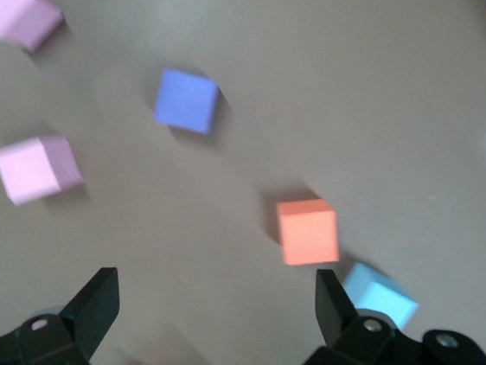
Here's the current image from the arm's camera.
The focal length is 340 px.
- After rotating the frame by 180°, which direction from the orange block at column 309, row 232, right or left, would you look to find the purple block at column 186, row 101? Format: JSON
- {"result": "right"}
- In Hebrew reading order, which of the purple block at column 186, row 101 or the orange block at column 309, row 232 would be read last? Format: JSON
- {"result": "the purple block"}
- Cropping away the lower part of the picture bit by bit, which of the purple block at column 186, row 101 or the orange block at column 309, row 232 is the last to remain? Format: JSON
- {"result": "the purple block"}
- After turning the picture upside down, would the purple block at column 186, row 101 end up nearer the bottom edge than the orange block at column 309, row 232? Format: JSON
- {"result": "yes"}
